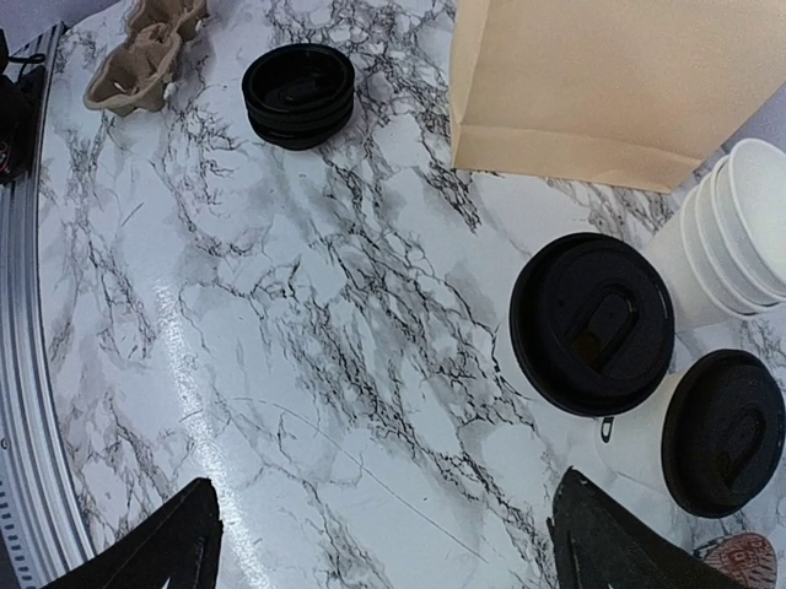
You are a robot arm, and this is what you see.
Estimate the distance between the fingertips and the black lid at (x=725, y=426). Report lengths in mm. 173 mm.
